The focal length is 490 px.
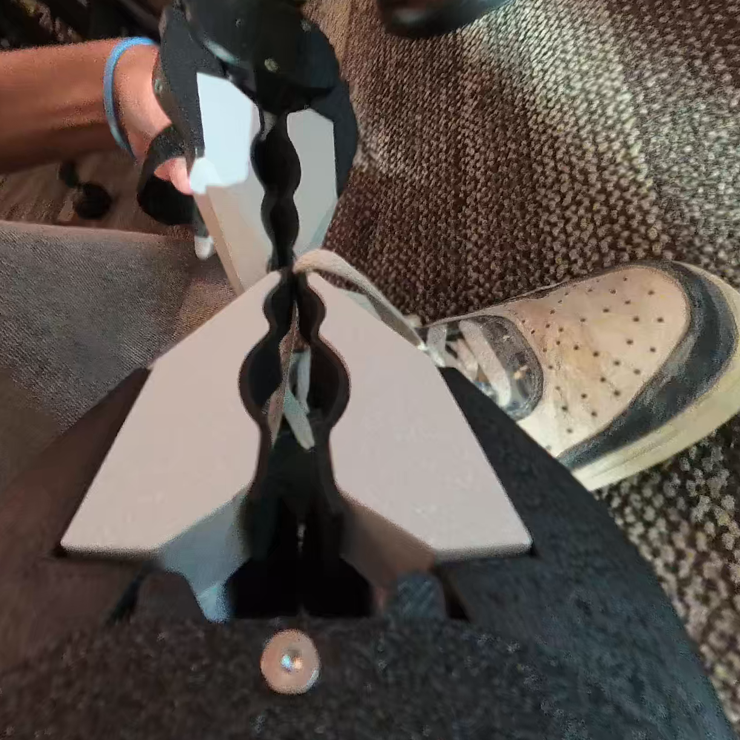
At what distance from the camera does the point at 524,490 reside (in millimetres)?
78

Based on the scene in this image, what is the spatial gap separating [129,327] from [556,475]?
6.96 inches

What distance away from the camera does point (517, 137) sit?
0.357m

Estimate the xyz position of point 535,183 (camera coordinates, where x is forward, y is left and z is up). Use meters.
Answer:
(0.333, -0.107, 0.127)

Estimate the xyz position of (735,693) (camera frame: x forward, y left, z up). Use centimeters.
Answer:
(20.4, -12.5, -11.0)

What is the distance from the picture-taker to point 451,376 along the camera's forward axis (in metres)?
0.097

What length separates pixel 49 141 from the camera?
0.259 metres

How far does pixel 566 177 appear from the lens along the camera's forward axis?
322 millimetres

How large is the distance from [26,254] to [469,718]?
20.9cm

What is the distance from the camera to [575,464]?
223mm

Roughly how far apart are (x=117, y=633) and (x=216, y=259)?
0.225 metres

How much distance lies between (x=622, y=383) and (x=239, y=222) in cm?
16.2

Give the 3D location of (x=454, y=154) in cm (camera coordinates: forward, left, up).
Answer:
(38.5, -6.4, 17.4)

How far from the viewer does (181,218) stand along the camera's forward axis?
209 mm

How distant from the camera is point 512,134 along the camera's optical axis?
360 mm

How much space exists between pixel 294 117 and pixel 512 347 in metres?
0.136

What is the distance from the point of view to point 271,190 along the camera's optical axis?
0.645 feet
